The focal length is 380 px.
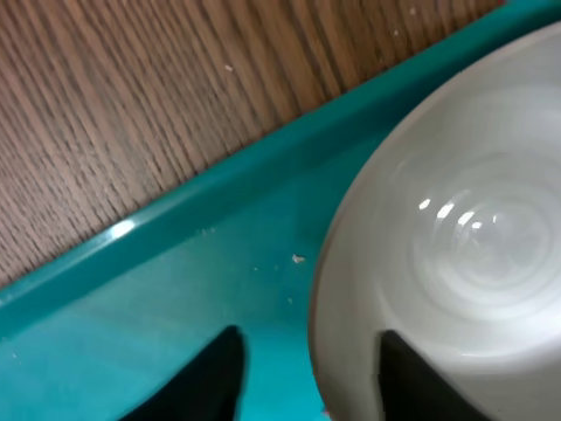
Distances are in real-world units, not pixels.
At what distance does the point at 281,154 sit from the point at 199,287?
0.056 metres

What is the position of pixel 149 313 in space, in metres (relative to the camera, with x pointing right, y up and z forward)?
(-0.046, -0.036, 0.136)

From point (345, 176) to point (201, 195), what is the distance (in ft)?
0.140

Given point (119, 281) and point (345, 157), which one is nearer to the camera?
point (345, 157)

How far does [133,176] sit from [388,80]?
3.27 inches

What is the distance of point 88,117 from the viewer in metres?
0.121

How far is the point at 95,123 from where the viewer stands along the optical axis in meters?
0.121

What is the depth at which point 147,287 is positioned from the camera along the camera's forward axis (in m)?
0.133

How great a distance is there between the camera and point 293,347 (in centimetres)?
13.5

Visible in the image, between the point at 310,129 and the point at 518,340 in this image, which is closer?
the point at 310,129

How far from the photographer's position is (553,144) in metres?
0.103

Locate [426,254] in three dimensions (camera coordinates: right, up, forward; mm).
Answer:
(47, -14, 119)

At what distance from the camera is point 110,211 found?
12.9 cm

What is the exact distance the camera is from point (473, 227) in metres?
0.115

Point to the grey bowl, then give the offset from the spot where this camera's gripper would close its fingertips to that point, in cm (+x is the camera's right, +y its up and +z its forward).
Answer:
(498, 235), offset (6.2, 2.6, 1.9)

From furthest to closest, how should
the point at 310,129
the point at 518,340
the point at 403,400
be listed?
the point at 518,340
the point at 310,129
the point at 403,400

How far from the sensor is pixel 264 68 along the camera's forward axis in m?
0.111
